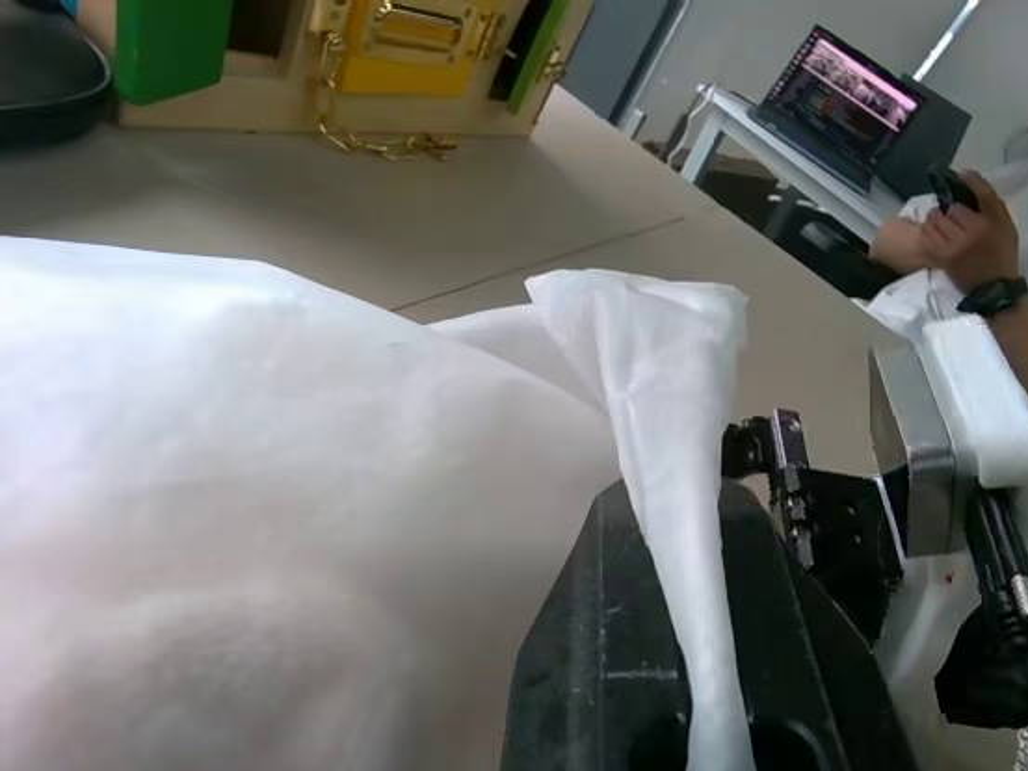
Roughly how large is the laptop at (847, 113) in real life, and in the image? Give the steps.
Real size ≈ 23.1 cm
Edge pixels: (784, 70), (891, 144)
Apparent size = √((891 - 784)² + (144 - 70)²) = 130 px
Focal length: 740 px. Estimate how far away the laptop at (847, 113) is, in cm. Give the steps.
Distance from the camera = focal length × real size / apparent size = 740 × 23.1 / 130 = 131.5 cm
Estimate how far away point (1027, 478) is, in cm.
11.4
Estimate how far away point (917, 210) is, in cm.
100.2
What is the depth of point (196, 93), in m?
0.28
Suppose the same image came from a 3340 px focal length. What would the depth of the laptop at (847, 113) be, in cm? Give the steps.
Distance from the camera = focal length × real size / apparent size = 3340 × 23.1 / 130 = 593.5 cm
